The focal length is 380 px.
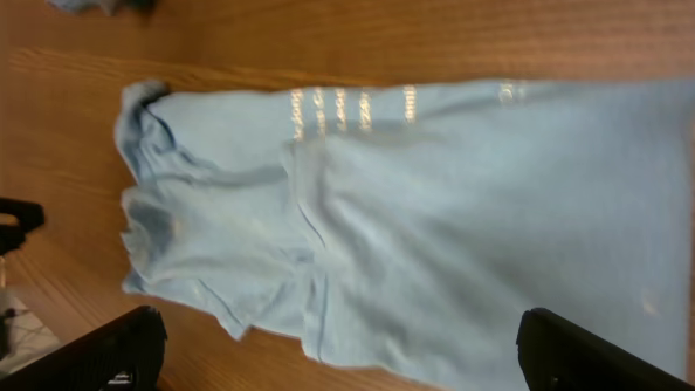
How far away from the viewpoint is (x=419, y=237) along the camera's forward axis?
0.754 ft

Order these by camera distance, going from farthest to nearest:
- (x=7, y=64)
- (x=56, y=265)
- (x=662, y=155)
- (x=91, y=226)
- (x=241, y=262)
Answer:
1. (x=7, y=64)
2. (x=56, y=265)
3. (x=91, y=226)
4. (x=241, y=262)
5. (x=662, y=155)

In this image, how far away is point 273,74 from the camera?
1.023 feet

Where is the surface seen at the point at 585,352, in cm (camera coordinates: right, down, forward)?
(4.4, 2.9, 7.1)

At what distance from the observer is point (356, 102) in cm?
26.2

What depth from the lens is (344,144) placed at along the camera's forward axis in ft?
0.82

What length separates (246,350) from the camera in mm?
352

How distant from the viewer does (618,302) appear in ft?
0.64

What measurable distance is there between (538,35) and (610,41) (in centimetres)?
3.4

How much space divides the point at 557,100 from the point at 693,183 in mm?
72

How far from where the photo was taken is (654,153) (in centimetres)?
17.9

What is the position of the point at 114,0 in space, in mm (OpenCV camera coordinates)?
(-223, -187, 353)

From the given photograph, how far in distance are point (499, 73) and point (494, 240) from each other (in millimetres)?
97

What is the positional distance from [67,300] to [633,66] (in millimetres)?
701

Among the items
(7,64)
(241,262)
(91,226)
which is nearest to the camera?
(241,262)

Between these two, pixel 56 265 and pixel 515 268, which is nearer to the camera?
pixel 515 268

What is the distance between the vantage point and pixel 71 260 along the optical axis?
21.08 inches

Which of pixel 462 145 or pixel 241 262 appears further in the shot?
pixel 241 262

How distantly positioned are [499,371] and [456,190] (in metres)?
0.10

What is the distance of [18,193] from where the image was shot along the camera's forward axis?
24.75 inches

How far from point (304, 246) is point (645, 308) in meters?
0.21

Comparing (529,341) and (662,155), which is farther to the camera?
(662,155)

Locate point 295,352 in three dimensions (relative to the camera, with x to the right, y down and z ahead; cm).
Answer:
(-4.4, 13.2, 32.0)
